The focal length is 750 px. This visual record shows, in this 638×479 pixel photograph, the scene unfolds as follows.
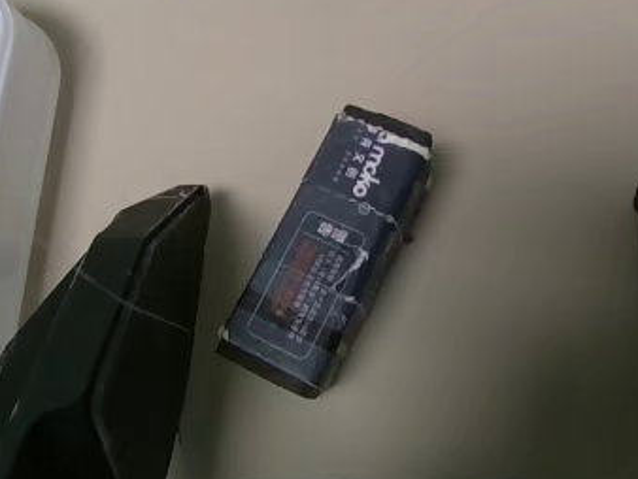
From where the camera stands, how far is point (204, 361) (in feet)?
0.394

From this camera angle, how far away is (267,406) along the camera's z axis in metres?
0.117

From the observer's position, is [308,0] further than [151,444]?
Yes

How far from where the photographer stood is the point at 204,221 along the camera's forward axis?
121mm

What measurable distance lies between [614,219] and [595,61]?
1.11 inches

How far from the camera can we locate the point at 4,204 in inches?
4.72

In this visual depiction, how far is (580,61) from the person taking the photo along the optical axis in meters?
0.124

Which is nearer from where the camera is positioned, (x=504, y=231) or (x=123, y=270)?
(x=123, y=270)

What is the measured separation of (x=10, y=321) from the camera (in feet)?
0.400

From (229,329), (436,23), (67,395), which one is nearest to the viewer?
(67,395)

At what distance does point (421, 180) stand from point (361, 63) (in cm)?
2.9

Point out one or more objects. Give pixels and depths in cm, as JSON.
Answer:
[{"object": "small dark eraser", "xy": [333, 251], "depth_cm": 10.6}]

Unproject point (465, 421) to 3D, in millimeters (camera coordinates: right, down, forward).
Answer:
(22, 27, 113)

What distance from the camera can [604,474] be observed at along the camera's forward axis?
0.360ft

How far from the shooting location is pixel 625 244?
0.382ft

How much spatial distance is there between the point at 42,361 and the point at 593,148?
88mm

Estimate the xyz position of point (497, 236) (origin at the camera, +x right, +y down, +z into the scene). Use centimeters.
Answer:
(2.9, -0.1, 11.9)

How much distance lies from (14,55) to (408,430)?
3.40 inches
